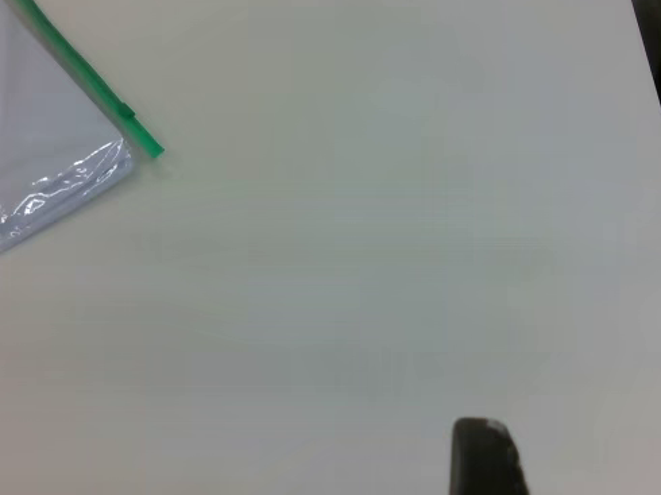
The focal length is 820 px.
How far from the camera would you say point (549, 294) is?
520mm

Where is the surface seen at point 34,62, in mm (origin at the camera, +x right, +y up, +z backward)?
(-213, 133, -595)

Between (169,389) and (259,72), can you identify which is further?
(259,72)

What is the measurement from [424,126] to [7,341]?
0.309 meters

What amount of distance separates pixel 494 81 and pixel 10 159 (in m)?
0.345

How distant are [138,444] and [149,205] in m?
0.160

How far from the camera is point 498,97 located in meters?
0.600

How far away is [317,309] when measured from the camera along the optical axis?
0.507 metres

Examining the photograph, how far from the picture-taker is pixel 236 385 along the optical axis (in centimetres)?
47.9

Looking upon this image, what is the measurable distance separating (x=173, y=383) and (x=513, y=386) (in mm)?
200

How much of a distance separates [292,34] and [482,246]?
0.223 meters

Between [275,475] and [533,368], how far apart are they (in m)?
0.166

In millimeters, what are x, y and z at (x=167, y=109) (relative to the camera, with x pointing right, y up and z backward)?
(-115, 97, -580)

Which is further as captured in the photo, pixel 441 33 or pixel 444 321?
pixel 441 33

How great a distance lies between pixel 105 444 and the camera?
45.8 cm

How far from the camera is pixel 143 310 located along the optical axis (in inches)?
19.71

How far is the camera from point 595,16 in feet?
2.124

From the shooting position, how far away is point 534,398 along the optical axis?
485mm

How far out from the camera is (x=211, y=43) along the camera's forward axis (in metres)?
0.614

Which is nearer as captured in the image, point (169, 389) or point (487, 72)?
point (169, 389)

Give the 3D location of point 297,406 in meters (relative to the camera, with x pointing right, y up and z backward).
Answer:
(-0.019, -0.092, -0.475)
